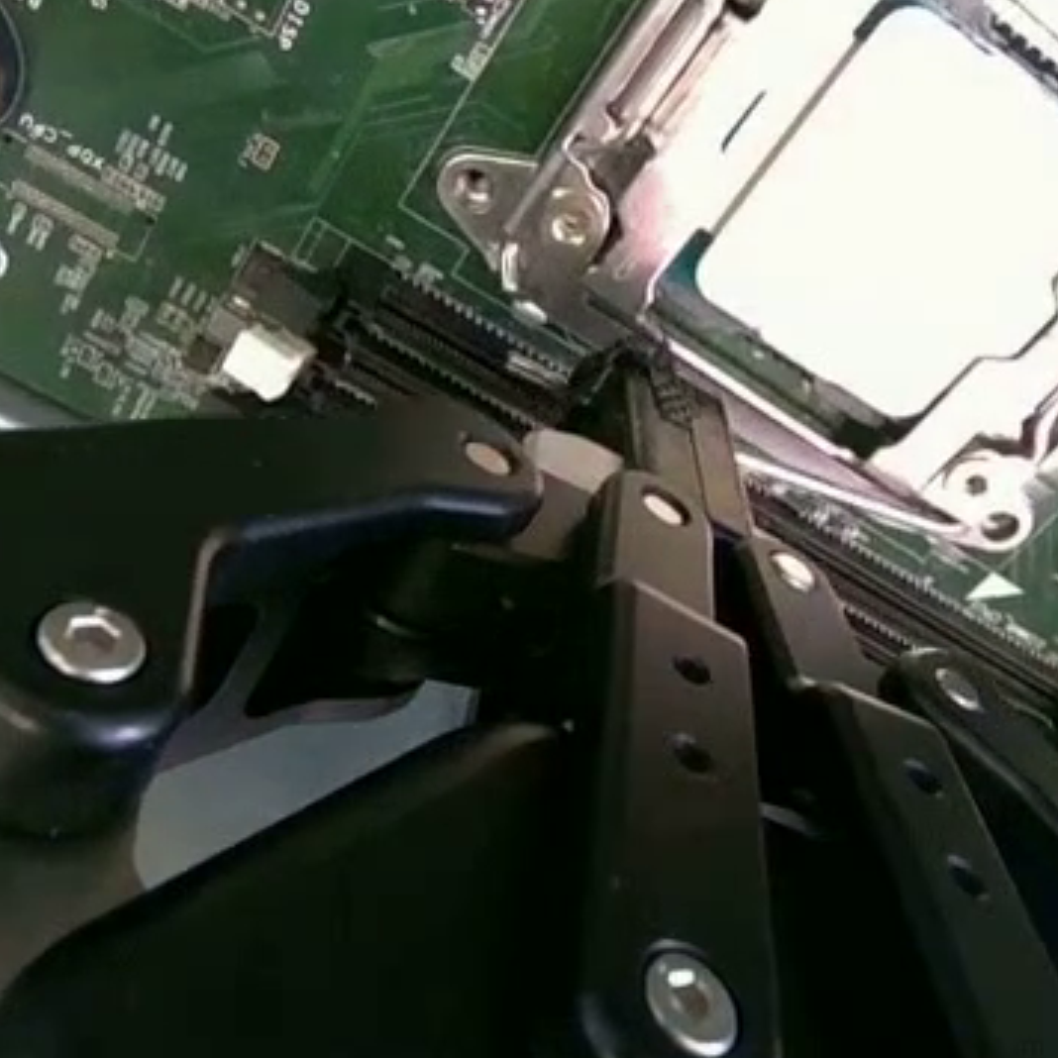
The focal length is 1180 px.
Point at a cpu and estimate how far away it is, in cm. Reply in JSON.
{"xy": [907, 200], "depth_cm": 14.6}
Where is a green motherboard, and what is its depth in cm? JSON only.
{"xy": [212, 132], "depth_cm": 15.2}
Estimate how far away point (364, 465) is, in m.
0.105
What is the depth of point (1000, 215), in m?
0.147
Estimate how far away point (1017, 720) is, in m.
0.120
